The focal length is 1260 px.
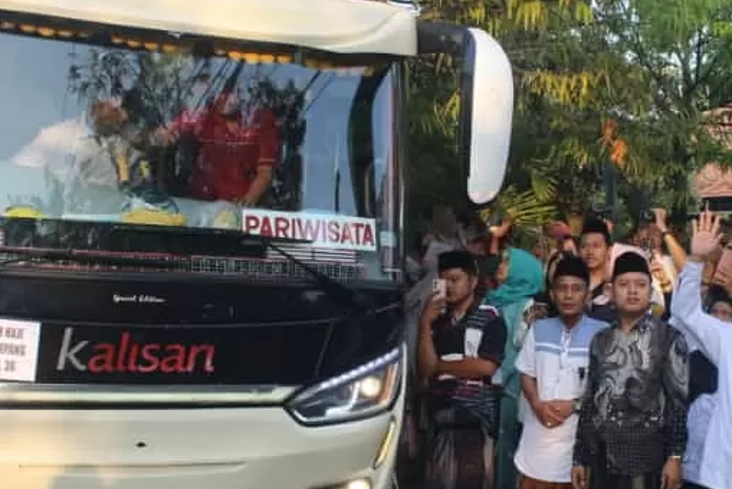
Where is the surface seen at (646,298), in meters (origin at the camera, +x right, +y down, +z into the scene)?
(1.24, 0.24, 5.51)

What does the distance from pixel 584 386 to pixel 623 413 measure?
41cm

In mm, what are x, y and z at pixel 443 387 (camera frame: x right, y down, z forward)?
(409, 752, 6616)

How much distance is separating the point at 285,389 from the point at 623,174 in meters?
6.33

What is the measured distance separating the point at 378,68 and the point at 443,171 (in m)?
4.79

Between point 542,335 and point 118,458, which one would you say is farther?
point 542,335

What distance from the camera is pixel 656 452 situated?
216 inches

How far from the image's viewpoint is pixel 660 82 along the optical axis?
13029 millimetres

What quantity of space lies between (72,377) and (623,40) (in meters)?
7.46

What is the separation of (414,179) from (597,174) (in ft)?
7.07

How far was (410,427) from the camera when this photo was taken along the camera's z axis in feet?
28.0

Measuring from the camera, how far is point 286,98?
18.5 ft

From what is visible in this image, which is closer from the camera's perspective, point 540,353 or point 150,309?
point 150,309

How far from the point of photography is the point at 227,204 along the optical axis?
5.43 meters

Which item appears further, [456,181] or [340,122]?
[456,181]

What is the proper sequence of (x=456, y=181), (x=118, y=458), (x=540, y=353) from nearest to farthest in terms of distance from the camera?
(x=118, y=458) < (x=540, y=353) < (x=456, y=181)

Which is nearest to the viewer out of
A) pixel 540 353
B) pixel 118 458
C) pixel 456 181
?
pixel 118 458

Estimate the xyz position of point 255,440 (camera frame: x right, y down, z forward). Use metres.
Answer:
(-0.46, 0.82, 5.27)

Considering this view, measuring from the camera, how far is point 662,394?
5.51 meters

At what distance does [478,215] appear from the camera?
1023 cm

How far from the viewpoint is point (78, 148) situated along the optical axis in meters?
5.27

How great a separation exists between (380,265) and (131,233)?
1133 millimetres

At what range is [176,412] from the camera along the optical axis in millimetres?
5148
